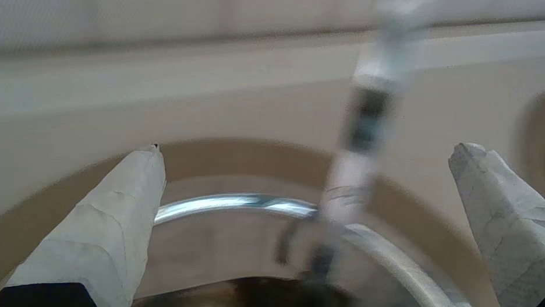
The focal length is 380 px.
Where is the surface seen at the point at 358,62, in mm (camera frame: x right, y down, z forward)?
(67, -70, 297)

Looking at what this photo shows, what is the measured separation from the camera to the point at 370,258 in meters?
0.21

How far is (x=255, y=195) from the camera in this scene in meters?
0.21

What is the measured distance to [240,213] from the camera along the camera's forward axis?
7.99 inches

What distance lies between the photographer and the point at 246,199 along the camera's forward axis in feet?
0.68

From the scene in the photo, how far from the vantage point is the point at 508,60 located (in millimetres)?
346

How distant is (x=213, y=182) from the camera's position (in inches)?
8.32

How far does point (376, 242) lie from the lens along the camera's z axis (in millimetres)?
208

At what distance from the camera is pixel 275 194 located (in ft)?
0.69

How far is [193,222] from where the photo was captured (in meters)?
0.20

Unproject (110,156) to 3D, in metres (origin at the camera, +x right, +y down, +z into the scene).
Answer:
(-0.096, 0.002, 0.225)
